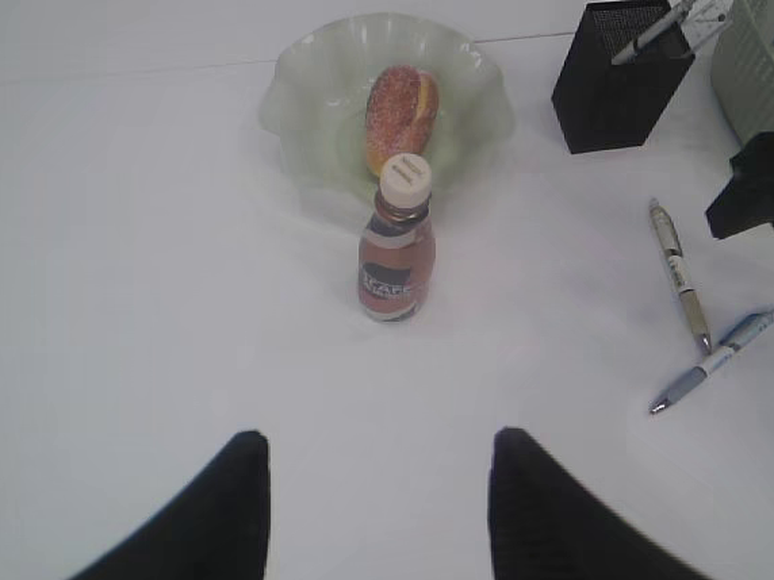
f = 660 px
The distance from the gripper fingertips to the bottle is what, in inches? Answer in a sentence. The separation between the fingertips and the bottle measures 13.3 inches.
